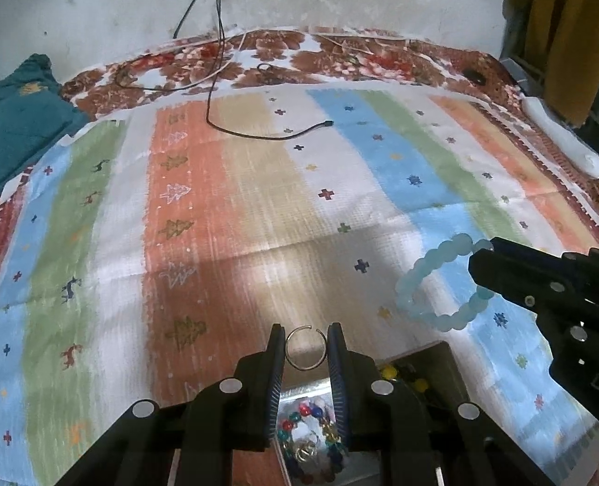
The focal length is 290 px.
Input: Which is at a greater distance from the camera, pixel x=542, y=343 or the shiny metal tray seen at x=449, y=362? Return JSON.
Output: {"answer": "pixel x=542, y=343"}
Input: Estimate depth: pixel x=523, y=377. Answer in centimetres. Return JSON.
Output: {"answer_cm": 21.7}
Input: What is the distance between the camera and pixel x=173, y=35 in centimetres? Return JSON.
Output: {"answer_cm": 64.2}
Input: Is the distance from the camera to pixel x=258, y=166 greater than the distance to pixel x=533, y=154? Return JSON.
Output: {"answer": false}
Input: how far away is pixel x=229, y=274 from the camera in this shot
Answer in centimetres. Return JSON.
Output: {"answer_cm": 28.3}
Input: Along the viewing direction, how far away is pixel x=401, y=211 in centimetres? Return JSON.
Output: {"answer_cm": 35.0}
